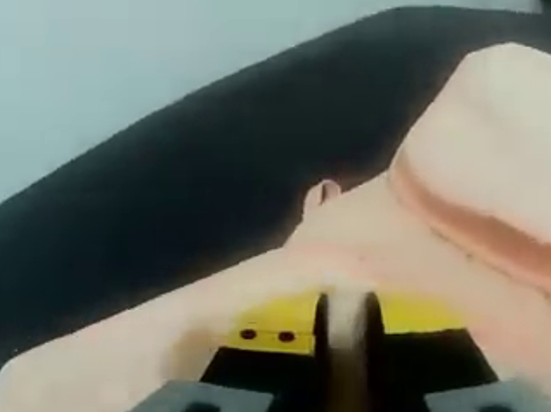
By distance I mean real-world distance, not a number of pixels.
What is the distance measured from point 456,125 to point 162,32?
348mm

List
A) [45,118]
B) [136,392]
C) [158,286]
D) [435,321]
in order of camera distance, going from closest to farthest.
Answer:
1. [435,321]
2. [136,392]
3. [158,286]
4. [45,118]

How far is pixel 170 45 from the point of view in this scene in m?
0.391

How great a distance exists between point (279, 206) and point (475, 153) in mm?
103

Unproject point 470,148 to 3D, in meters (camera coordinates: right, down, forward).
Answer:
(0.090, -0.025, 0.152)

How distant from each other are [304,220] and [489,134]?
0.099 m

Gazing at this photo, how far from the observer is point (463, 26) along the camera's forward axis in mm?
360

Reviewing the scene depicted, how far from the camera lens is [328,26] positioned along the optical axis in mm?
487

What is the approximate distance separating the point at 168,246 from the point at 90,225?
86mm

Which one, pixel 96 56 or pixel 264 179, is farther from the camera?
pixel 96 56

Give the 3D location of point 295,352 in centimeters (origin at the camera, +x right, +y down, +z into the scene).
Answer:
(0.3, 3.6, 8.5)

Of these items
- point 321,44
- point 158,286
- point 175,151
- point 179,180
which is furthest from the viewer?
point 321,44

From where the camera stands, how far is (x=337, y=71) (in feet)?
1.106

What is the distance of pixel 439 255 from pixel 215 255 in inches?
4.16

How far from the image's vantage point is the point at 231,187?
227 mm

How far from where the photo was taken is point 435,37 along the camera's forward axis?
0.351 m

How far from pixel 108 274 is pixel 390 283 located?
0.155m

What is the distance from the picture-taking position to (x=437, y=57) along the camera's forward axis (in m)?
0.301

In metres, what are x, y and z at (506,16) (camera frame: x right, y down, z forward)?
(0.294, -0.239, 0.358)

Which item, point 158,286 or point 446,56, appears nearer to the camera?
point 158,286

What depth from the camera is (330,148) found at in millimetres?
229

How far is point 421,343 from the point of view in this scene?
3.14 inches

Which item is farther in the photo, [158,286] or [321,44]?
[321,44]
